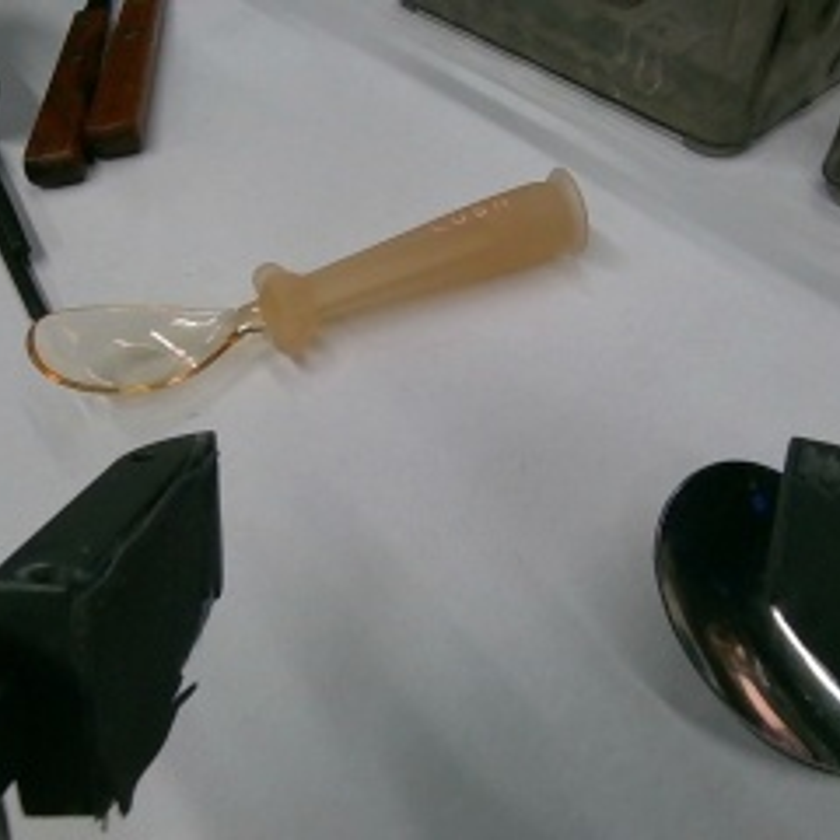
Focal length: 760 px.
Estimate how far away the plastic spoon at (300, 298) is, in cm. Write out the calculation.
Physical span ≈ 12.7 cm
Edges: (45, 371), (587, 217)
Span in the image = √((587 - 45)² + (371 - 217)²) = 563 px
Distance = focal length · physical span / span in the image = 760 · 12.7 / 563 = 17.1 cm
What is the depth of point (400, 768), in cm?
12.0
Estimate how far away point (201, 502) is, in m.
0.08
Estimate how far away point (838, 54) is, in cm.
21.1
